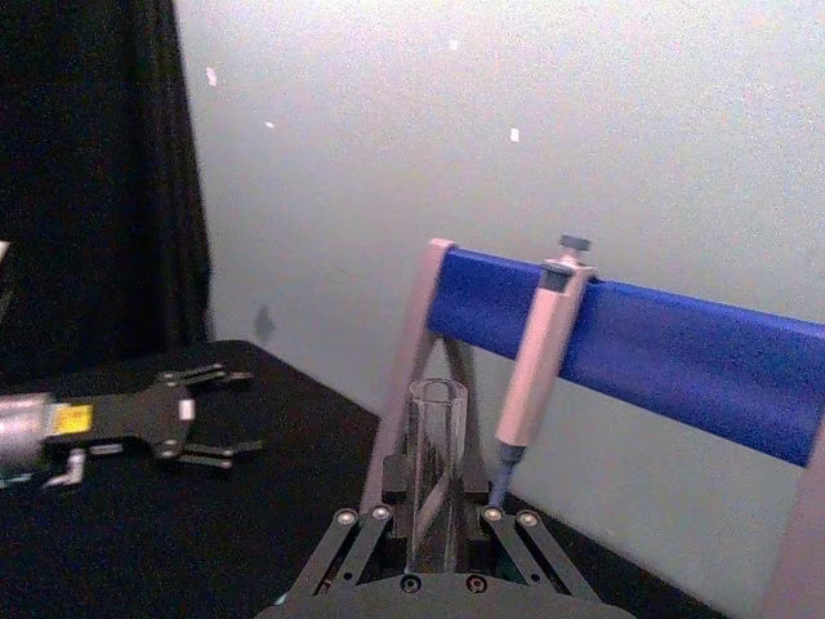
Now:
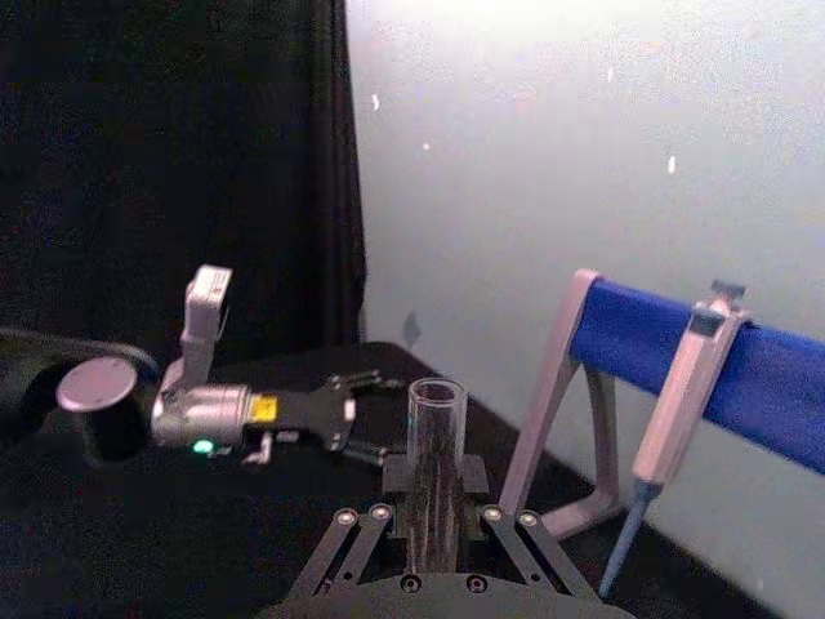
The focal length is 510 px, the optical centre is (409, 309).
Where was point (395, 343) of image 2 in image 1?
[246, 340]
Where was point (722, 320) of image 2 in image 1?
[571, 275]
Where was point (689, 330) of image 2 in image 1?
[540, 288]
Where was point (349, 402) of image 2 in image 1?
[186, 402]
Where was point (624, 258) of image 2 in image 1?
[475, 231]
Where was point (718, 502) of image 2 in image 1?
[573, 463]
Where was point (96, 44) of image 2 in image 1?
out of view
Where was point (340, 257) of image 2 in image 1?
[179, 250]
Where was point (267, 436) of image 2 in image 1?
[78, 451]
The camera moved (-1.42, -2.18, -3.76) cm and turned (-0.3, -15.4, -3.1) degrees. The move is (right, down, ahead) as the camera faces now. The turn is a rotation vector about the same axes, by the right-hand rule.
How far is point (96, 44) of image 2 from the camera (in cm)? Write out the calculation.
Same point in image 1: out of view, so can't triangulate
Estimated depth ≈ 81.0 cm
